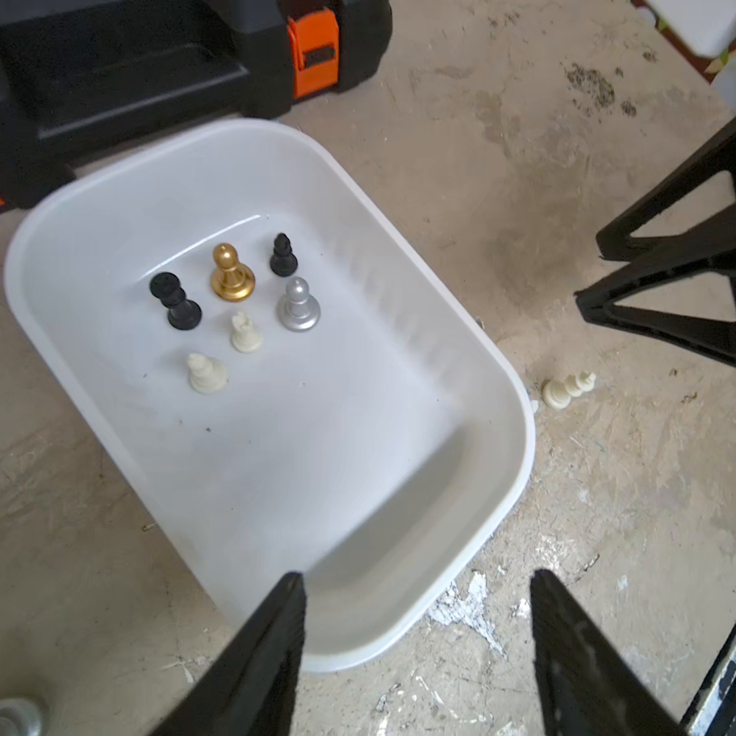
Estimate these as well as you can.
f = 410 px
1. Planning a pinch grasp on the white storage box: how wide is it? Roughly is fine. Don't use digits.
Six inches.
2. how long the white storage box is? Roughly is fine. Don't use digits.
Ten inches.
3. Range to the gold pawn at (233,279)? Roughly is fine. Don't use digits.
Ten inches.
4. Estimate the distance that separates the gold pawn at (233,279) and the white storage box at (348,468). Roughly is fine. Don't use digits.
Five inches.
